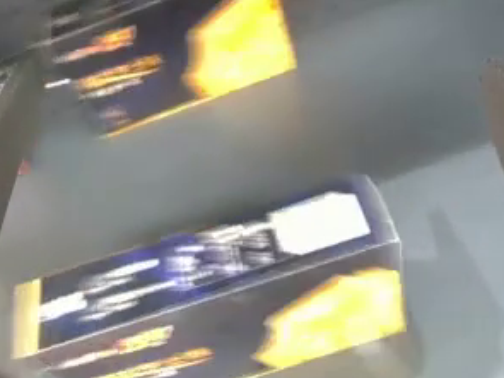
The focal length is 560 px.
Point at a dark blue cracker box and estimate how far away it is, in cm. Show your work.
Location: (258, 293)
Edge pixels: (28, 363), (398, 247)
Span in pixels = √((398 − 28)² + (363 − 247)²) = 388 px
Real span ≈ 17.1 cm
Distance = focal length × real span ÷ span in pixels = 560 × 17.1 ÷ 388 = 24.7 cm
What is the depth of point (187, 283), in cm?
24.1
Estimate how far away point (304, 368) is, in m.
0.305
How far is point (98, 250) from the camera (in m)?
0.389
